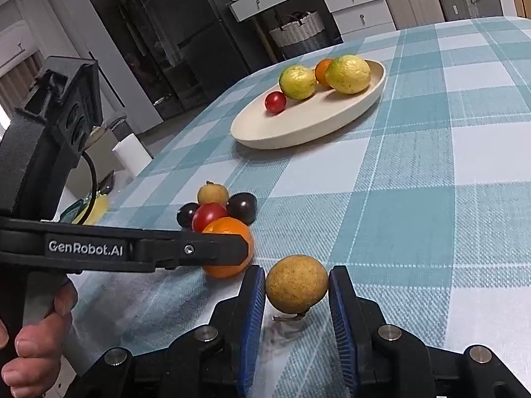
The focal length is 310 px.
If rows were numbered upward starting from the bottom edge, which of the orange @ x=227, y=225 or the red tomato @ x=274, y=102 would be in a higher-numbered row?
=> The red tomato.
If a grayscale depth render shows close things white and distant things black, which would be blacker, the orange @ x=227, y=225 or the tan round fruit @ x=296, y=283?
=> The orange.
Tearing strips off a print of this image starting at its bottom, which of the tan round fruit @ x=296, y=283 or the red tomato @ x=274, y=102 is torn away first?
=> The tan round fruit.
